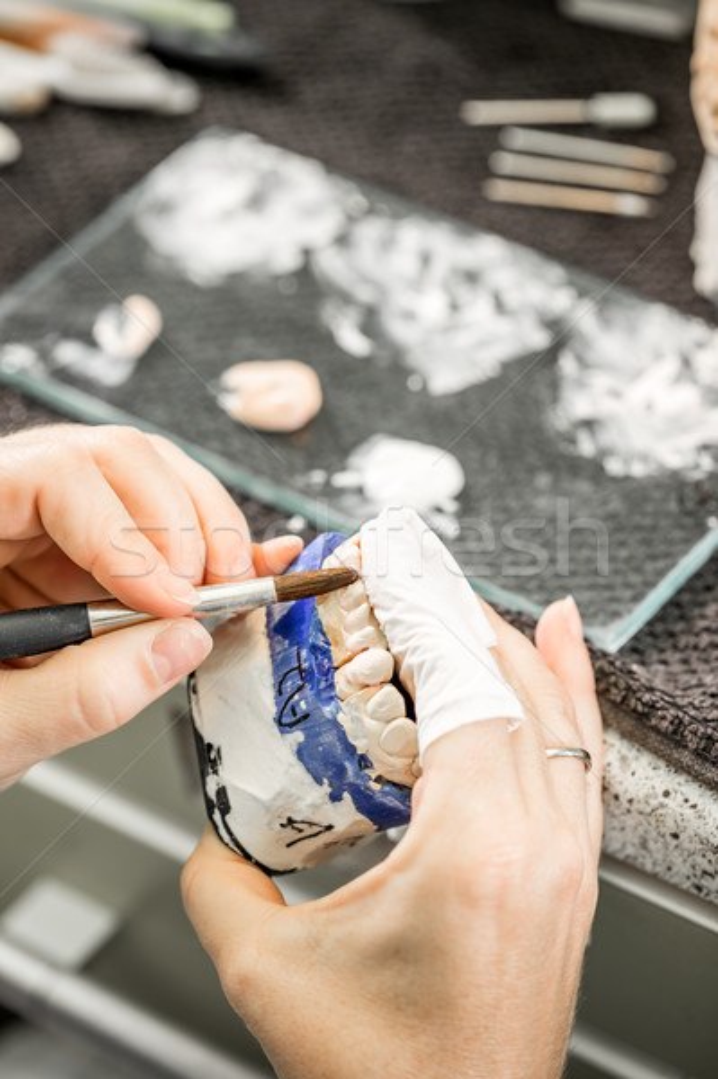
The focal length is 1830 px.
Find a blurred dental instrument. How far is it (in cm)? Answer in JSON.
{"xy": [564, 112], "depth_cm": 55.2}
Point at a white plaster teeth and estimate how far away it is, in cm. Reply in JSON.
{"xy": [367, 677], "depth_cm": 34.8}
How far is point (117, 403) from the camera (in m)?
0.47
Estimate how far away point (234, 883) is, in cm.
35.9
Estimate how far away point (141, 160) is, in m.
0.55
